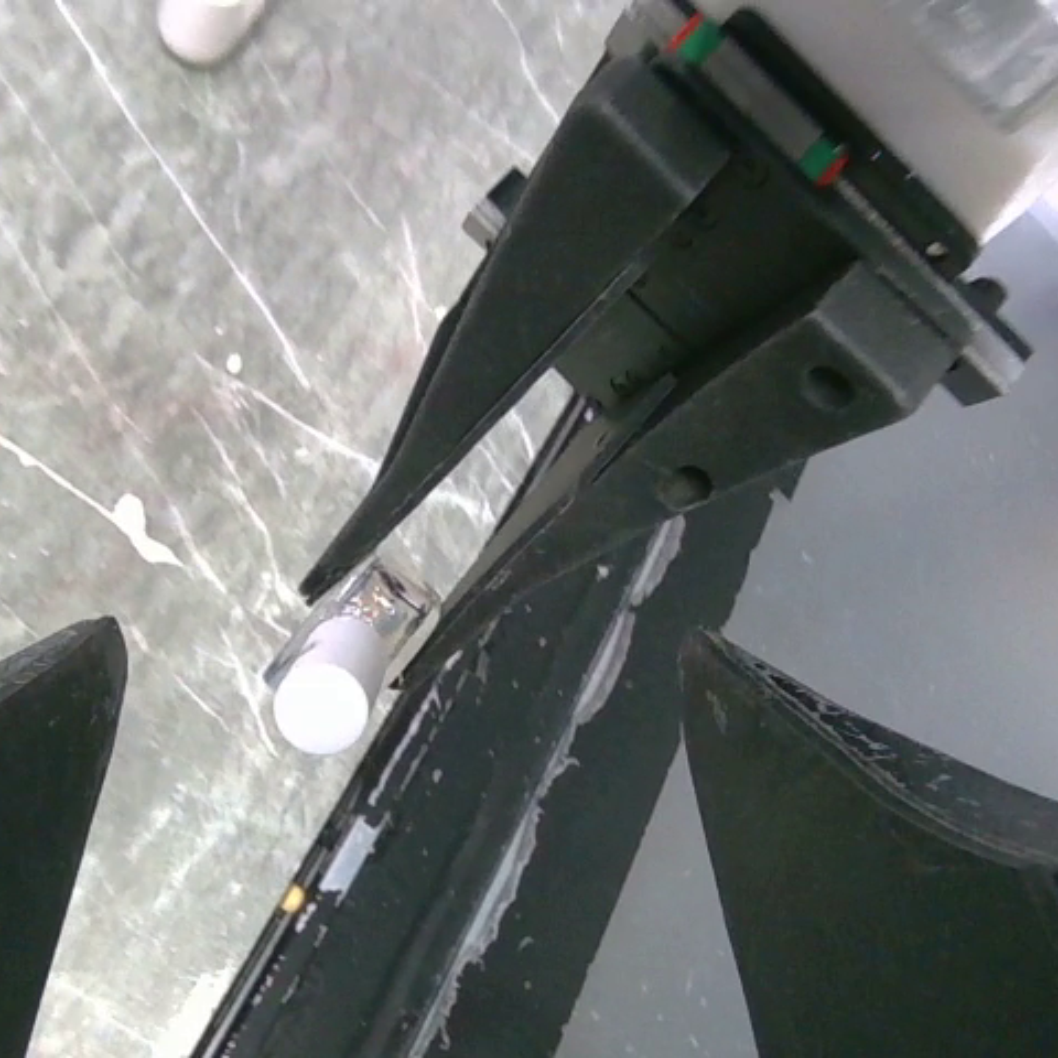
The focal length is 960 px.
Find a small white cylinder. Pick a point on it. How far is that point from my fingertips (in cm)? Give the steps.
Where the fingertips would meet: at (401, 647), depth ≈ 14.9 cm
Small white cylinder: at (322, 695), depth ≈ 15.1 cm
Forward = object depth − fingertip depth = 15.1 − 14.9 = 0.2 cm
Right of the fingertips ≈ -1.3 cm
Down from the fingertips ≈ 0.8 cm
Straight-line distance = √(forward² + right² + down²) = √(0.2² + (-1.3)² + 0.8²) = 1.5 cm
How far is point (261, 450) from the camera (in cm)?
39.3
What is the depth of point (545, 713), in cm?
41.4
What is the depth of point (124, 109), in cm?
40.8
